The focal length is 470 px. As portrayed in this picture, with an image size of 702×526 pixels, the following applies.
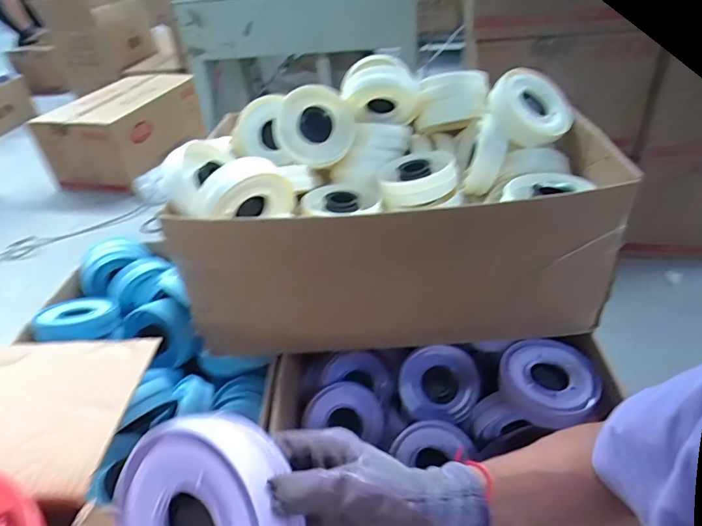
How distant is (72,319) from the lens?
827 mm

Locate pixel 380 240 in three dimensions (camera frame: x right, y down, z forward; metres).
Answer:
(0.036, -0.027, 0.562)

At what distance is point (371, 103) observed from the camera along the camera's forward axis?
2.666ft

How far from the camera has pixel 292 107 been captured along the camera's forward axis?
801 mm

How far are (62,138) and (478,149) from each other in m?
1.875

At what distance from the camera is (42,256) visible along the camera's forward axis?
1597 millimetres

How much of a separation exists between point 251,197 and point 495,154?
0.406 metres

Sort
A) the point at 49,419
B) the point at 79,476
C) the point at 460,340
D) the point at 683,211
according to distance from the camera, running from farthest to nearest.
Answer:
the point at 683,211 → the point at 460,340 → the point at 49,419 → the point at 79,476

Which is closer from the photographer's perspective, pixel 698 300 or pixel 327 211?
pixel 327 211

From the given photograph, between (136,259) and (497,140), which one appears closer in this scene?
(497,140)

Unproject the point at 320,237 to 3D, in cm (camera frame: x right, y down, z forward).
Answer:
(-3.7, -3.0, 56.0)

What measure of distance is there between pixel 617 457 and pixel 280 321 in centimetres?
42.3

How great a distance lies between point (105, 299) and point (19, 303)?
562mm

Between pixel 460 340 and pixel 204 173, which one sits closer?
pixel 204 173

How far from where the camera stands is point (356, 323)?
652 millimetres

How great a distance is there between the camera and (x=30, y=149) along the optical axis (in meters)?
2.168

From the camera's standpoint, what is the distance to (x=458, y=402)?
0.765 metres

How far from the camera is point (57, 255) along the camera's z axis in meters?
1.568

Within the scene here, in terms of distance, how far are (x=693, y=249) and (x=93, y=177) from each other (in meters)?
2.271

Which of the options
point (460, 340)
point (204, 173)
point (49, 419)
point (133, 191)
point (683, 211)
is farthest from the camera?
point (133, 191)

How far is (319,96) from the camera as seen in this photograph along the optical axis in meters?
0.788

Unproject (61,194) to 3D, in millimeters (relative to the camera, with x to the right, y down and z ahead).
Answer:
(-1268, -298, 2042)

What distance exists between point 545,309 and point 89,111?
2254 millimetres
